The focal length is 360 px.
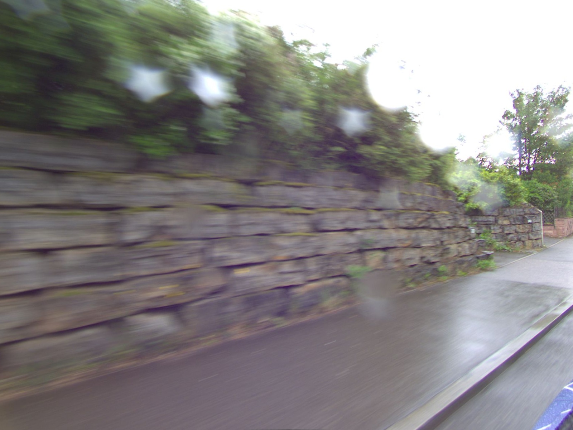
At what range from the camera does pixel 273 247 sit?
16.2 feet

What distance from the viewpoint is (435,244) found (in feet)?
26.9

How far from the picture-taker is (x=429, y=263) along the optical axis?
8.01m

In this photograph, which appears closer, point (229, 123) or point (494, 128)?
point (229, 123)

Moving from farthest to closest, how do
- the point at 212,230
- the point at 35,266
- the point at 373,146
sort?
1. the point at 373,146
2. the point at 212,230
3. the point at 35,266

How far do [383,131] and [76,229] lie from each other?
500 centimetres

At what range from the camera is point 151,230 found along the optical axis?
385cm

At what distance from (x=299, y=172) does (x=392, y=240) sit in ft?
8.34

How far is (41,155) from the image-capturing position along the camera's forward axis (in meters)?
3.34

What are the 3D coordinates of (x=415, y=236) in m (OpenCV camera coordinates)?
(2.81, 0.45, 7.67)

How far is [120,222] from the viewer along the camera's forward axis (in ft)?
12.0

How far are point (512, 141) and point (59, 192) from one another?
33021mm

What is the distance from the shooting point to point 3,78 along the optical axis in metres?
2.89

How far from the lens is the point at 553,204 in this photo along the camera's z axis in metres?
23.9

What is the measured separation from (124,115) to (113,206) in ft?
3.77

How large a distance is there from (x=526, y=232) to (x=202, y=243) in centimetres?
1550

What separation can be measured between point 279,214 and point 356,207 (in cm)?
187

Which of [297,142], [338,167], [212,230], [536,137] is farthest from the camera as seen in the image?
[536,137]

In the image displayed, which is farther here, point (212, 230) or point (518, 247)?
point (518, 247)

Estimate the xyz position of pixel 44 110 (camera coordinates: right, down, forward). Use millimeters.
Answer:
(-2274, -941, 3356)

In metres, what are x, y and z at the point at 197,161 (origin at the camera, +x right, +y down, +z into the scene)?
(-1.11, -0.64, 4.47)

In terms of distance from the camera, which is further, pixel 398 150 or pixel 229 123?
pixel 398 150

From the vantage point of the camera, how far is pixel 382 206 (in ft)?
22.8
